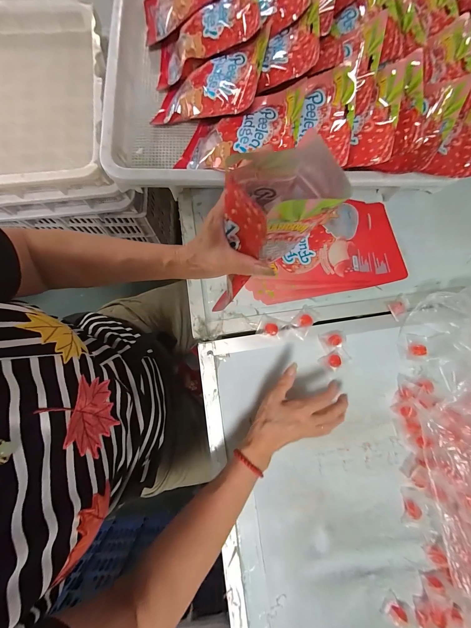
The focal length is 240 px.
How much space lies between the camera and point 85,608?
0.227 metres

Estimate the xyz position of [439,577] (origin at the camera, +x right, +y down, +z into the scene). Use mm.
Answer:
(312, 403, 363)

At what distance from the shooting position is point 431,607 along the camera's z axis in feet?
1.135

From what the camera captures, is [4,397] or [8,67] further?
[8,67]

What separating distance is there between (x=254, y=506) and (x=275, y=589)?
12.3 cm

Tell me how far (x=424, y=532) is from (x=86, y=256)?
632 mm

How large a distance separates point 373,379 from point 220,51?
61.0 centimetres

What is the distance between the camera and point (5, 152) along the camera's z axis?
575 millimetres

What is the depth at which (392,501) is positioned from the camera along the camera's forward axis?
1.258 ft

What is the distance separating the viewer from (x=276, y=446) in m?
0.333

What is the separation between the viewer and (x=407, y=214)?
471mm

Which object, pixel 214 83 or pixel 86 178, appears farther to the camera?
pixel 86 178

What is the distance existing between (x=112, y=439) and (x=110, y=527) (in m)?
1.020

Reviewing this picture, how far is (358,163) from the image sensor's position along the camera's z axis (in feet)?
1.143

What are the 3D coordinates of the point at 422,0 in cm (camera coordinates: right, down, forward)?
(33.2, -55.8, 42.3)

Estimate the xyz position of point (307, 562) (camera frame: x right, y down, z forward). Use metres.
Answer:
(0.110, 0.383, 0.366)

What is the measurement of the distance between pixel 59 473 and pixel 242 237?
25.5 centimetres

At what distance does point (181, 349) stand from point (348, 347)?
1.150ft

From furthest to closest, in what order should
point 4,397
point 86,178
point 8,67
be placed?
1. point 8,67
2. point 86,178
3. point 4,397

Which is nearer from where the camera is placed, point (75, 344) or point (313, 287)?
point (75, 344)

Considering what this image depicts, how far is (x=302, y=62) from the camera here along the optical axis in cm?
34.8

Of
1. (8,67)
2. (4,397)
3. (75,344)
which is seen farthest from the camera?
(8,67)

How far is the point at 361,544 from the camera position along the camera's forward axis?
1.222 feet
